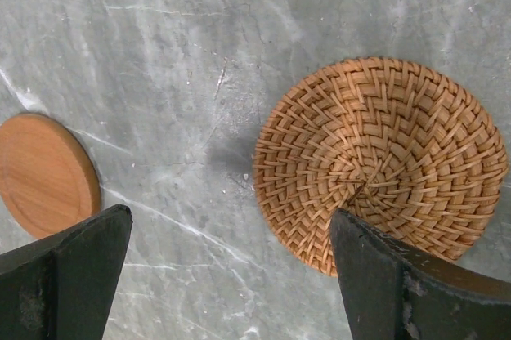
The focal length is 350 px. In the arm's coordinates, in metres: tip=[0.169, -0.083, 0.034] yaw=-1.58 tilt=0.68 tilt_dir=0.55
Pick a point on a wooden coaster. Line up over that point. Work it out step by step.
Wooden coaster: at (45, 175)
Where the gripper would land: (253, 187)
Offset right in the image ≈ -0.137 m
Offset up in the image ≈ -0.011 m, after correcting for the viewing angle (in raw pixels, the point is above the landing spot)
Image right, in the arm's axes = (cos(yaw), sin(yaw)) = (cos(-1.58), sin(-1.58)) = (-0.009, -1.000)
Image up, in the arm's axes = (-sin(yaw), cos(yaw)) = (1.000, -0.009)
Move = offset right × image right + offset up × image up = -0.137 × (-0.009, -1.000) + (-0.011) × (1.000, -0.009) = (-0.010, 0.137) m
Goal = tip + move = (0.169, -0.083) + (-0.010, 0.137) = (0.159, 0.054) m
Distance to move = √((-0.010)² + 0.137²) = 0.137 m
Already lined up (within 0.02 m)? 0.137 ≥ 0.02, so no
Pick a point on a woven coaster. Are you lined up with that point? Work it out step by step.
Woven coaster: at (379, 145)
Where the gripper would land: (253, 187)
Offset right in the image ≈ 0.056 m
Offset up in the image ≈ 0.029 m
Image right, in the arm's axes = (cos(yaw), sin(yaw)) = (cos(-1.58), sin(-1.58)) = (-0.009, -1.000)
Image up, in the arm's axes = (-sin(yaw), cos(yaw)) = (1.000, -0.009)
Move = offset right × image right + offset up × image up = 0.056 × (-0.009, -1.000) + 0.029 × (1.000, -0.009) = (0.028, -0.056) m
Goal = tip + move = (0.169, -0.083) + (0.028, -0.056) = (0.197, -0.139) m
Distance to move = √(0.028² + (-0.056)²) = 0.063 m
Lined up (within 0.02 m)? 0.063 ≥ 0.02, so no
